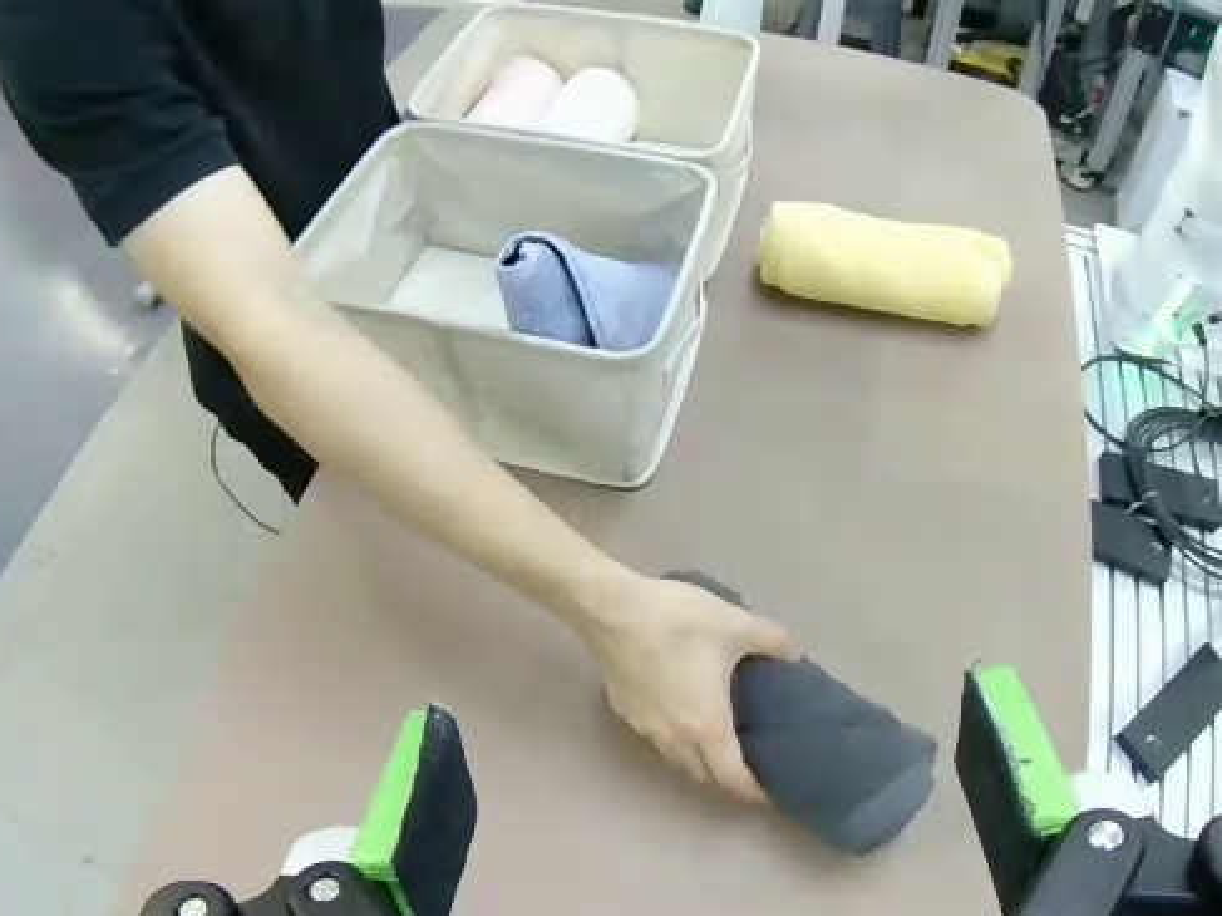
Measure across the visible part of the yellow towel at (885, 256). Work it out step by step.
True size ≈ 7.7 cm
Opposite edges: (876, 309), (891, 222)
Apparent size = √((891 − 876)² + (309 − 222)²) = 88 px
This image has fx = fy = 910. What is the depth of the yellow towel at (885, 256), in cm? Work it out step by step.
Distance = focal length × true size / apparent size = 910 × 7.7 / 88 = 79.6 cm
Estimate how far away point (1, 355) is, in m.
1.90
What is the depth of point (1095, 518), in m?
0.82
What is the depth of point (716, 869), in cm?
51.0
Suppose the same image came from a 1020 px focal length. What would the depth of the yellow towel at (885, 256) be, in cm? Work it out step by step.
Distance = focal length × true size / apparent size = 1020 × 7.7 / 88 = 89.2 cm
